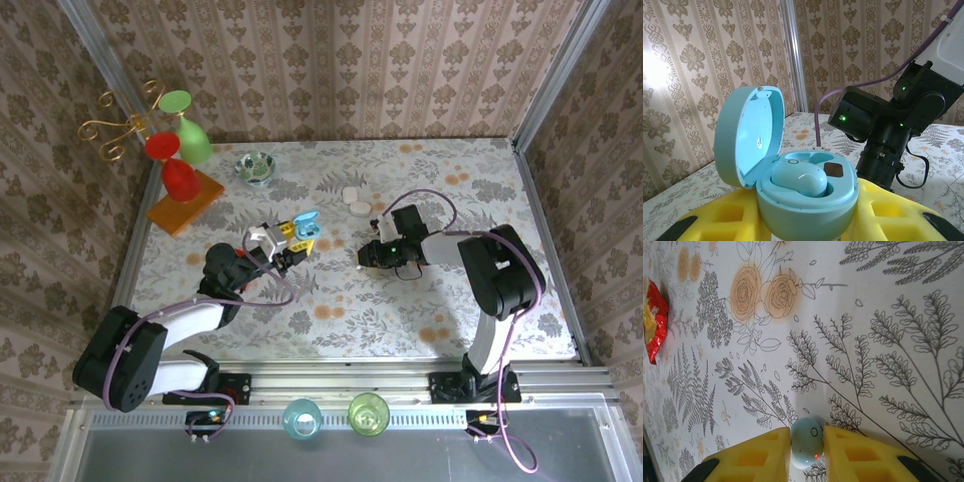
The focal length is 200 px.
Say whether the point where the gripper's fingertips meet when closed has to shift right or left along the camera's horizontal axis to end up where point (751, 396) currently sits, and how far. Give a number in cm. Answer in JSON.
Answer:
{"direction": "left", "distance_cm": 4.0}

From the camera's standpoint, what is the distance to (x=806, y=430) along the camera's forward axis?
3.72 inches

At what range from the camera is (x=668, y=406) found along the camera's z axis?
28.1cm

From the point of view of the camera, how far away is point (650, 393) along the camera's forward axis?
356mm

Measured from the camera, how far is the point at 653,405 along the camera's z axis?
34.3 cm

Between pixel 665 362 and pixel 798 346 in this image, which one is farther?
pixel 665 362

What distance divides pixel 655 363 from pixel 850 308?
1.074ft

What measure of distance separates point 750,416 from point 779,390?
0.127 ft

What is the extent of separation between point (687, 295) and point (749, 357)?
0.15 meters

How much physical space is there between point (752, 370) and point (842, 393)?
2.88 inches

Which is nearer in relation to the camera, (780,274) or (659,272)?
(780,274)

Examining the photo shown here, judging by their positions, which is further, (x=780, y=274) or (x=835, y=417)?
(x=780, y=274)

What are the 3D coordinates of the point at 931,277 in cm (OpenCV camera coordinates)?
(4.4, -2.9, 6.7)

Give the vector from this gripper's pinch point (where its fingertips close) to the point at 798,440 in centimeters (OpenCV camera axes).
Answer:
(-0.4, 0.2, 0.1)

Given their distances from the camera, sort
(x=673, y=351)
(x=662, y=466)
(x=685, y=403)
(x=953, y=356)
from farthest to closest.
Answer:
(x=662, y=466) > (x=673, y=351) > (x=685, y=403) > (x=953, y=356)

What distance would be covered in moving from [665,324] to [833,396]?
0.28 metres

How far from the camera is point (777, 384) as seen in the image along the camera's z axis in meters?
0.12

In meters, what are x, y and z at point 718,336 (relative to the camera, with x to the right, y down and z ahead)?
(-0.077, -0.022, 0.174)

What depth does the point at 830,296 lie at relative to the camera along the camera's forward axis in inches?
3.73

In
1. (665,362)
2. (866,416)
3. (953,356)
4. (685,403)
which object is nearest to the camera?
(953,356)

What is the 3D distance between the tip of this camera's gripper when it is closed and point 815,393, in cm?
2.1

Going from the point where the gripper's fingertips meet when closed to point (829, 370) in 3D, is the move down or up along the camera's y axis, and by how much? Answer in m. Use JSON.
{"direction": "up", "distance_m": 0.031}

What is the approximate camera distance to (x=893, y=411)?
0.08 meters

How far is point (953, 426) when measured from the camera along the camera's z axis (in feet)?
0.21

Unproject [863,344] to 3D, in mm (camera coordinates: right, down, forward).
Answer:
(25, -7, 84)

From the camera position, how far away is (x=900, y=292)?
0.07 meters

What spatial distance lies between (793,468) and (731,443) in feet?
0.24
